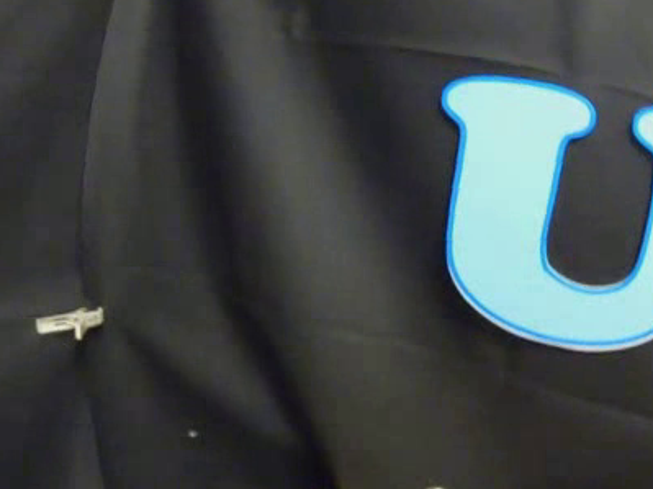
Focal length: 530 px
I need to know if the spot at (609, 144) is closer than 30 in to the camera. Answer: yes
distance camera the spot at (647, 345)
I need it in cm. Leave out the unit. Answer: 46.0
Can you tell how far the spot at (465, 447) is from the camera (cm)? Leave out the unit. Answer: 55.6
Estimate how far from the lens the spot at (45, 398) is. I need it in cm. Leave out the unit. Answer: 67.8
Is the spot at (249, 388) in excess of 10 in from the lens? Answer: yes
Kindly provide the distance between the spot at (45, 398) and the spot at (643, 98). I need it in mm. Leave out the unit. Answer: 895
